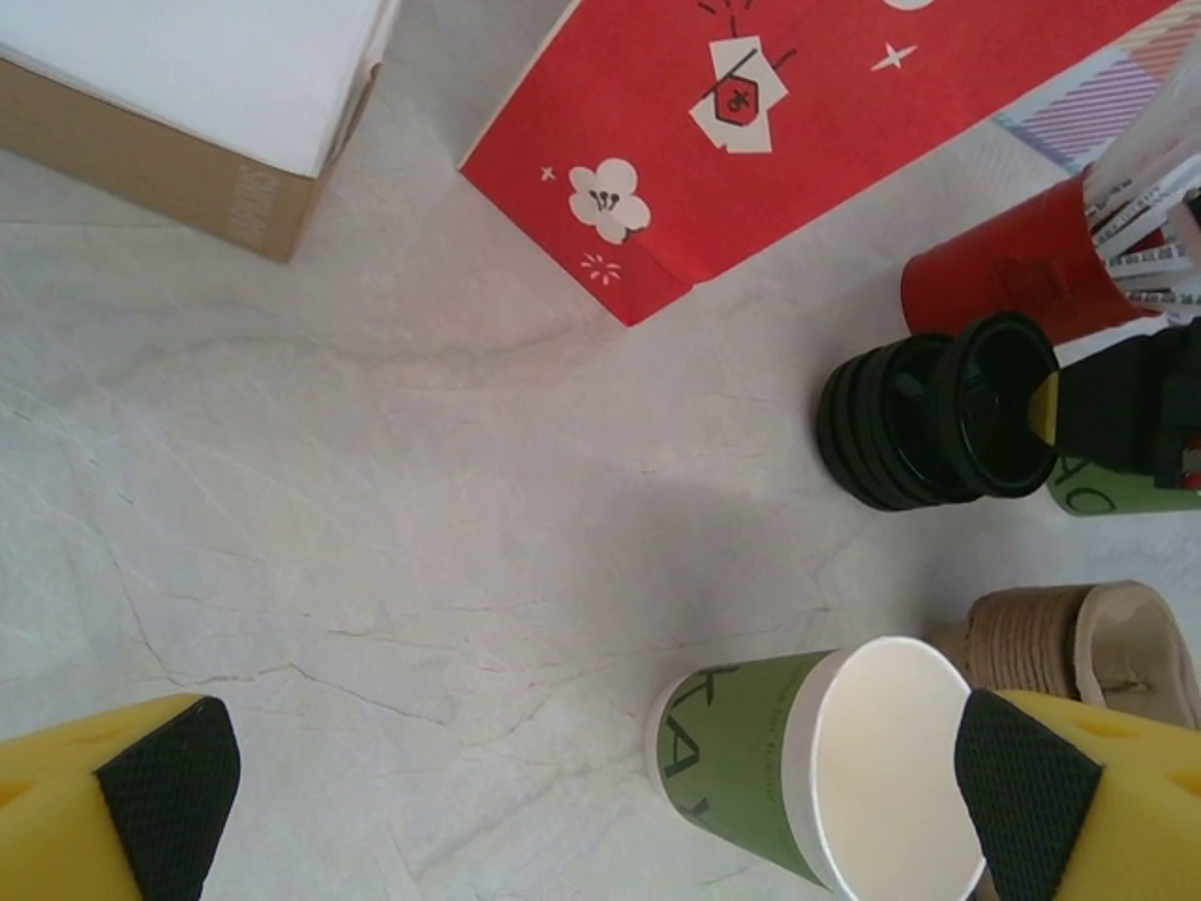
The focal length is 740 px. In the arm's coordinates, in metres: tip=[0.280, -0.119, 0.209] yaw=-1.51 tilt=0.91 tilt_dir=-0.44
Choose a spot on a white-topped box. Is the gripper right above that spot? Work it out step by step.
White-topped box: pixel (188, 94)
Spot straight below the gripper: (294, 707)
Error right in the picture ≈ -0.062 m
Error up in the picture ≈ 0.176 m
Picture right, in the arm's axes = (cos(yaw), sin(yaw)) = (cos(-1.51), sin(-1.51)) = (0.061, -0.998)
Picture up, in the arm's axes = (-sin(yaw), cos(yaw)) = (0.998, 0.061)
Move = error right · picture right + error up · picture up = -0.062 · (0.061, -0.998) + 0.176 · (0.998, 0.061) = (0.172, 0.073) m
Target = tip + move = (0.280, -0.119) + (0.172, 0.073) = (0.452, -0.046) m
Length of the move = √(0.172² + 0.073²) = 0.187 m
Lined up (within 0.02 m)? 0.187 ≥ 0.02, so no
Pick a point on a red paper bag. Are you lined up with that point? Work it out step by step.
Red paper bag: pixel (789, 132)
Spot straight below the gripper: (294, 707)
Error right in the picture ≈ 0.108 m
Error up in the picture ≈ 0.180 m
Picture right, in the arm's axes = (cos(yaw), sin(yaw)) = (cos(-1.51), sin(-1.51)) = (0.061, -0.998)
Picture up, in the arm's axes = (-sin(yaw), cos(yaw)) = (0.998, 0.061)
Move = error right · picture right + error up · picture up = 0.108 · (0.061, -0.998) + 0.180 · (0.998, 0.061) = (0.186, -0.097) m
Target = tip + move = (0.280, -0.119) + (0.186, -0.097) = (0.466, -0.216) m
Length of the move = √(0.186² + (-0.097)²) = 0.210 m
Lined up (within 0.02 m)? 0.210 ≥ 0.02, so no
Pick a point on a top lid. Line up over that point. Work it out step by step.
Top lid: pixel (1004, 404)
Spot straight below the gripper: (294, 707)
Error right in the picture ≈ 0.306 m
Error up in the picture ≈ 0.142 m
Picture right, in the arm's axes = (cos(yaw), sin(yaw)) = (cos(-1.51), sin(-1.51)) = (0.061, -0.998)
Picture up, in the arm's axes = (-sin(yaw), cos(yaw)) = (0.998, 0.061)
Move = error right · picture right + error up · picture up = 0.306 · (0.061, -0.998) + 0.142 · (0.998, 0.061) = (0.160, -0.297) m
Target = tip + move = (0.280, -0.119) + (0.160, -0.297) = (0.440, -0.416) m
Length of the move = √(0.160² + (-0.297)²) = 0.337 m
Lined up already (within 0.02 m)? 0.337 ≥ 0.02, so no
